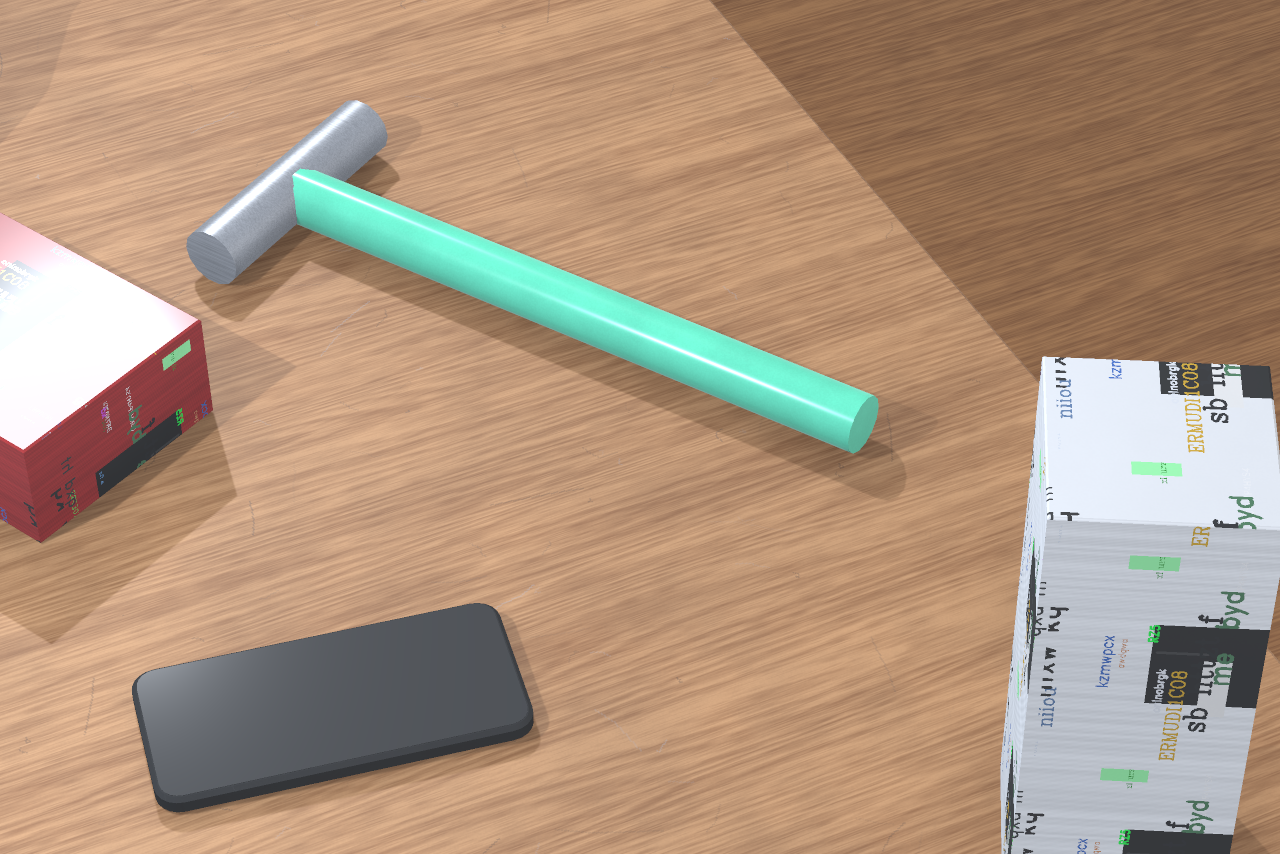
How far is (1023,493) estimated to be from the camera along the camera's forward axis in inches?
49.56

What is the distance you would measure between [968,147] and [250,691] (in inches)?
71.44

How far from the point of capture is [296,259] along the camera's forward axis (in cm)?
137.1

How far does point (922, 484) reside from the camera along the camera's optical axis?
1263mm

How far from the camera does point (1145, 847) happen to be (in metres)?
1.061

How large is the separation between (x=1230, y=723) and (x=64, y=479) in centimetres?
47.5

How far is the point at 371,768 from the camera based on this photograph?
1.150 metres

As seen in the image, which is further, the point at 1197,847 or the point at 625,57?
the point at 625,57

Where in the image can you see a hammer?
(510,281)

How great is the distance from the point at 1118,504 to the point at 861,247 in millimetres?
423

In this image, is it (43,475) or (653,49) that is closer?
(43,475)

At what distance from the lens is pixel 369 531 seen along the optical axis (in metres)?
1.246

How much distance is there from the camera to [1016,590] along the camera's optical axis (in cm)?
121.9

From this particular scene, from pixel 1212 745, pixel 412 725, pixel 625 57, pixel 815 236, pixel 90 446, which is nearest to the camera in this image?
pixel 1212 745

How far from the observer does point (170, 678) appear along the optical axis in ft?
3.862

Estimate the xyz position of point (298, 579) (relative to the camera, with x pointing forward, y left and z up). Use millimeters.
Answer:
(1227, 132, -59)

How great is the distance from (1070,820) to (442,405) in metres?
0.361

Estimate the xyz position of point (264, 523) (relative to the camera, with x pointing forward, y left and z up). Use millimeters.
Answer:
(1250, 148, -38)
